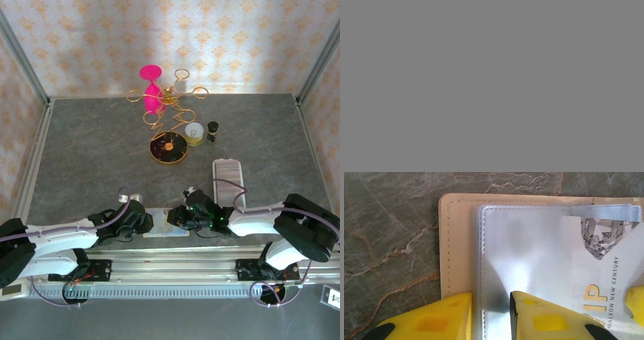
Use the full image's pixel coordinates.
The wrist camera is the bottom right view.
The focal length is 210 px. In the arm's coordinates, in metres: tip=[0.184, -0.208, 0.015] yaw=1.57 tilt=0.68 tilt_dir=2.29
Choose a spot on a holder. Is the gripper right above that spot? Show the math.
Holder: at (458, 248)
Going straight down, the gripper lands at: (491, 302)
Gap right in the picture ≈ -0.014 m
Gap up in the picture ≈ 0.026 m
Picture right, in the arm's axes = (cos(yaw), sin(yaw)) = (cos(1.57), sin(1.57)) = (0.001, 1.000)
Picture up, in the arm's axes = (-sin(yaw), cos(yaw)) = (-1.000, 0.001)
Move = gap right × picture right + gap up × picture up = -0.014 × (0.001, 1.000) + 0.026 × (-1.000, 0.001) = (-0.026, -0.014) m
Target = tip + move = (0.184, -0.208) + (-0.026, -0.014) = (0.158, -0.222) m
Distance to move = √((-0.026)² + (-0.014)²) = 0.030 m
Lined up (within 0.02 m)? 0.030 ≥ 0.02, so no
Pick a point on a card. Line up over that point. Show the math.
Card: at (617, 274)
Going straight down, the gripper lands at: (491, 302)
Gap right in the picture ≈ 0.065 m
Gap up in the picture ≈ 0.008 m
Picture right, in the arm's axes = (cos(yaw), sin(yaw)) = (cos(1.57), sin(1.57)) = (0.001, 1.000)
Picture up, in the arm's axes = (-sin(yaw), cos(yaw)) = (-1.000, 0.001)
Move = gap right × picture right + gap up × picture up = 0.065 × (0.001, 1.000) + 0.008 × (-1.000, 0.001) = (-0.008, 0.065) m
Target = tip + move = (0.184, -0.208) + (-0.008, 0.065) = (0.176, -0.143) m
Distance to move = √((-0.008)² + 0.065²) = 0.065 m
Lined up to begin with (within 0.02 m)? 0.065 ≥ 0.02, so no
